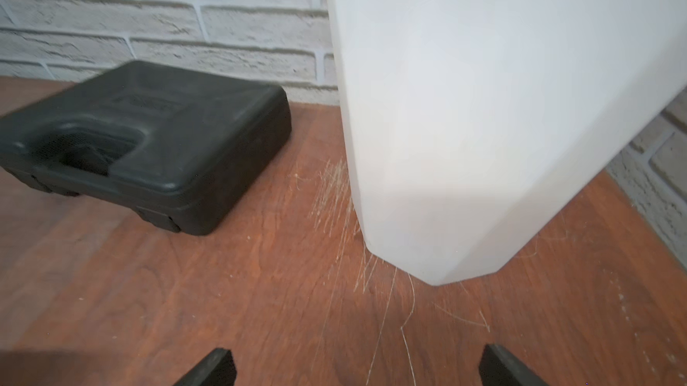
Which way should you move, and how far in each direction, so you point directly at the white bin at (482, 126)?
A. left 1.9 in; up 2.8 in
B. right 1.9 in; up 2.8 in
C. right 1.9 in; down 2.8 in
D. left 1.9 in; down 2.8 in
B. right 1.9 in; up 2.8 in
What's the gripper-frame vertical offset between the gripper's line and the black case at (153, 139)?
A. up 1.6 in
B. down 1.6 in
A. up 1.6 in
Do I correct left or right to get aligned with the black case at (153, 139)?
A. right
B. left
B. left
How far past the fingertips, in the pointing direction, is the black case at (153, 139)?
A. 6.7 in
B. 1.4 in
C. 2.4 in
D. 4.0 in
A. 6.7 in
